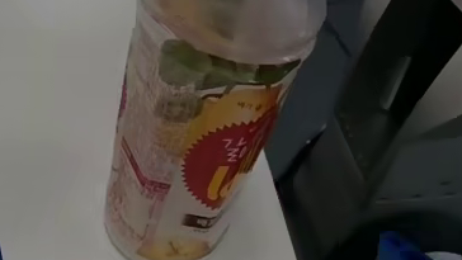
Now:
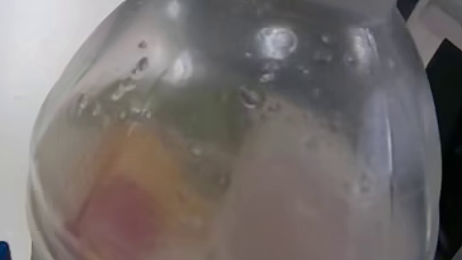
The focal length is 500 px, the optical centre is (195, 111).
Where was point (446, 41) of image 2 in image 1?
out of view
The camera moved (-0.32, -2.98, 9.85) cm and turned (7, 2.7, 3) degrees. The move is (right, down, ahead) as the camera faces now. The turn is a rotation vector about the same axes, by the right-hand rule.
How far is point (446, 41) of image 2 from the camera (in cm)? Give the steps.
In image 1: out of view, so can't triangulate
Depth ≈ 27.7 cm
